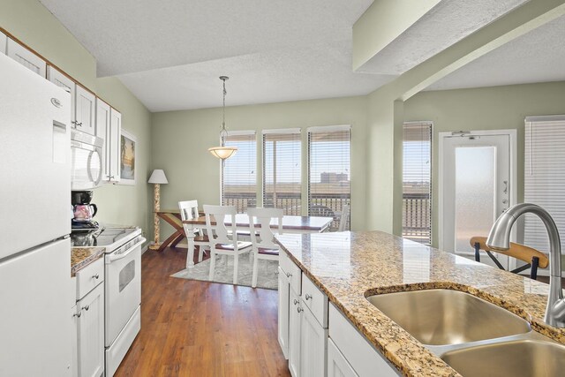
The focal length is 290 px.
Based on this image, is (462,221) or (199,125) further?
(199,125)

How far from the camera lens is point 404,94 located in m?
3.71

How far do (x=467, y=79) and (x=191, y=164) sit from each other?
15.5 feet

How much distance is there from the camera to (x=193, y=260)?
4609mm

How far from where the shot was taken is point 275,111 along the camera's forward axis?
5.23 m

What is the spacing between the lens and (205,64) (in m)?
3.51

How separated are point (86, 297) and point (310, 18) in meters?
2.36

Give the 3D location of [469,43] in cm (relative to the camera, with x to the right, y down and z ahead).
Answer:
(163, -126, 251)

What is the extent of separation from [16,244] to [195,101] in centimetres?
457

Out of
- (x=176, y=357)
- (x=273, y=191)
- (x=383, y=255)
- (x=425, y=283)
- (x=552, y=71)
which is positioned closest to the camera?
(x=425, y=283)

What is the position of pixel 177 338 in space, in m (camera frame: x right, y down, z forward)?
(-0.83, 1.18, 2.27)

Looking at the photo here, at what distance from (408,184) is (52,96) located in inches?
175

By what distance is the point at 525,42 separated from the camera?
291 centimetres

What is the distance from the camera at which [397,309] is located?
3.62 ft

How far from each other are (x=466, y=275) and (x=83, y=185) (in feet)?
8.17

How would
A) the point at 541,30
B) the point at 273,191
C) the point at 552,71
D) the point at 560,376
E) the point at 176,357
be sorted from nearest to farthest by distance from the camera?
the point at 560,376
the point at 176,357
the point at 541,30
the point at 552,71
the point at 273,191

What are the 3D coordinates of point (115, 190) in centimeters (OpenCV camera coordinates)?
(-233, 2, 401)

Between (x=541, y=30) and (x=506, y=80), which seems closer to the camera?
(x=541, y=30)

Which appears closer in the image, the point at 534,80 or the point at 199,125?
the point at 534,80

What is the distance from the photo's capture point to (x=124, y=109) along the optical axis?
4.30 metres

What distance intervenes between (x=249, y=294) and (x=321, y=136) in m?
2.99

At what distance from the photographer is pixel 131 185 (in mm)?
4668

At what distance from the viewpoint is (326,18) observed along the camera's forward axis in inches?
88.3
